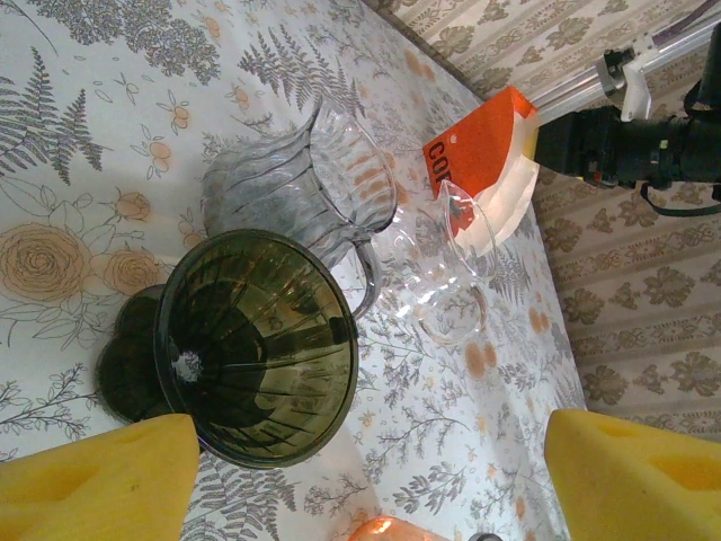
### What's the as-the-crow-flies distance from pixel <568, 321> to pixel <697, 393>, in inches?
9

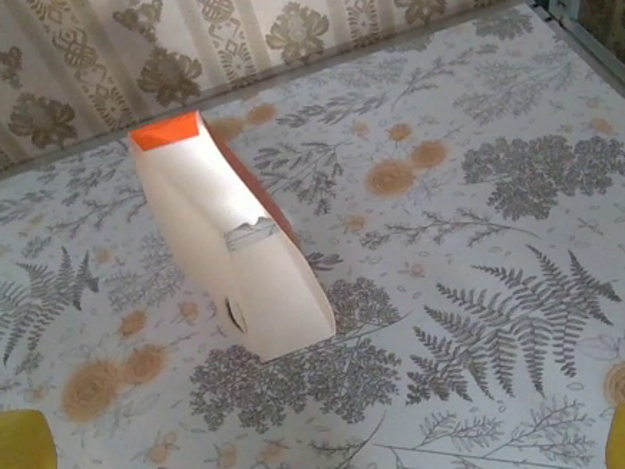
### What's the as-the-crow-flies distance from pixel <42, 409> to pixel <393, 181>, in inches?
13

